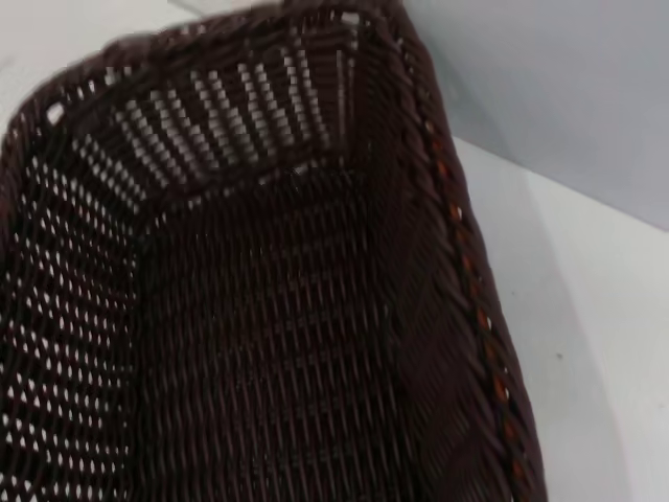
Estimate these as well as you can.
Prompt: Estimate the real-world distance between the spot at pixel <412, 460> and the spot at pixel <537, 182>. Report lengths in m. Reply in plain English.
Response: As the crow flies, the spot at pixel <412, 460> to the spot at pixel <537, 182> is 0.192 metres.

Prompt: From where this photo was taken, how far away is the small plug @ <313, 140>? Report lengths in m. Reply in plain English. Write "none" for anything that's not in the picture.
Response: none

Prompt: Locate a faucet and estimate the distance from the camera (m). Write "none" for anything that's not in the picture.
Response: none

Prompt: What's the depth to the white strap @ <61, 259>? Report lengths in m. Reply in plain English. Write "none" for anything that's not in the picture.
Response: none

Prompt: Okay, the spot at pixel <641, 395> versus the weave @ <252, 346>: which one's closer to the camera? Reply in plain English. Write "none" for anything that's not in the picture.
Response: From the camera's viewpoint, the closer of the spot at pixel <641, 395> and the weave @ <252, 346> is the spot at pixel <641, 395>.

